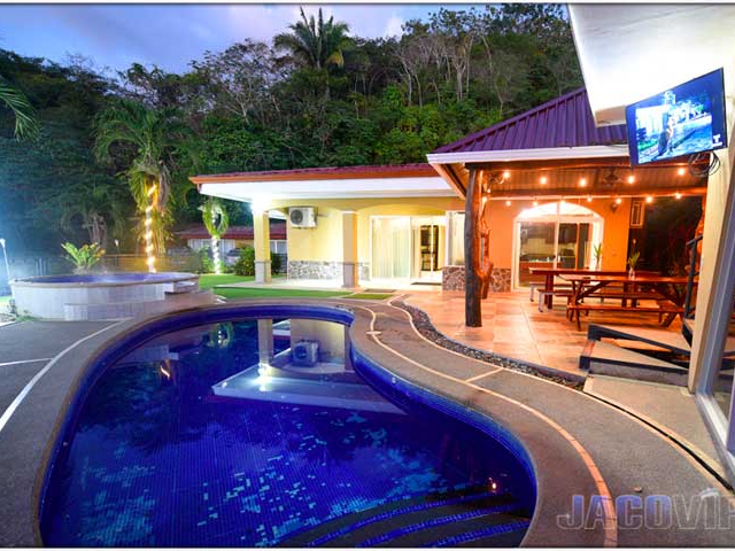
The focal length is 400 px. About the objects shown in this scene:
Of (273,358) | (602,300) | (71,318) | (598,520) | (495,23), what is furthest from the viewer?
(495,23)

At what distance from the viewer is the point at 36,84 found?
2305cm

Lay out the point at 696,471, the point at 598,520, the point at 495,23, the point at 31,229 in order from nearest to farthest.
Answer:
the point at 598,520, the point at 696,471, the point at 31,229, the point at 495,23

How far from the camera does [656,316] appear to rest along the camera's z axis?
329 inches

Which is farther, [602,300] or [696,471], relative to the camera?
[602,300]

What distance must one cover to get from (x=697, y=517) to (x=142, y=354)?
820 centimetres

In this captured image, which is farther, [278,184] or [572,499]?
[278,184]

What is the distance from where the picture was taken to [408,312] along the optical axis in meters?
9.30

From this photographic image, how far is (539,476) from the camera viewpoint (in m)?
3.03

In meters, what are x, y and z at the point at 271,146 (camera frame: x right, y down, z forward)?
(-5.46, -7.31, 22.38)

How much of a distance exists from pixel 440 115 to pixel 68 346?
21.7 metres

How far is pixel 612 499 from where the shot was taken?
2.77 m

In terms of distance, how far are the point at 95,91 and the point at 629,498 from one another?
108 ft

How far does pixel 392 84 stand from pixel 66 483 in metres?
27.4

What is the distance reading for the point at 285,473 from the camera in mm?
3844

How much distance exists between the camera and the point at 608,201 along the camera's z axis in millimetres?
11664

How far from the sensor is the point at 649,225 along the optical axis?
16511 millimetres

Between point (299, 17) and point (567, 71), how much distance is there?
56.2 feet

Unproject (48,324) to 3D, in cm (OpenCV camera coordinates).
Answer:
(-681, 104, 828)

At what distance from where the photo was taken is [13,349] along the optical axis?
6.35 metres

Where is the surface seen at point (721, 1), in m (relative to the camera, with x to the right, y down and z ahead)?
(2.44, -1.89, 2.83)

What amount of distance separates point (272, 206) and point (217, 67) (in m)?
16.4

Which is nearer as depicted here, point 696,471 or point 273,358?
point 696,471
